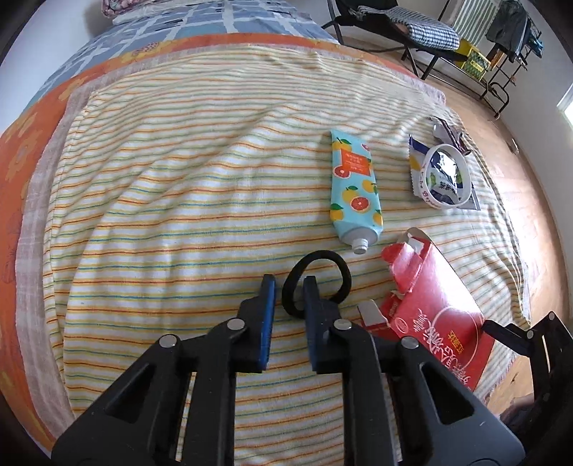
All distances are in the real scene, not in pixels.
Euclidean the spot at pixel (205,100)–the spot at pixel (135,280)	16.0 centimetres
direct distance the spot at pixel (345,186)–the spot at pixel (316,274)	6.3 centimetres
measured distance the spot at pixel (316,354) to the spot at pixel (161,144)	17.0 centimetres
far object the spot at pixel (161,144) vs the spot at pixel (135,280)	the spot at pixel (161,144)
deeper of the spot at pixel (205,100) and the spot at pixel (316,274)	the spot at pixel (205,100)
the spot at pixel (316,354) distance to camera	6.5 centimetres
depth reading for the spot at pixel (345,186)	14.8 centimetres
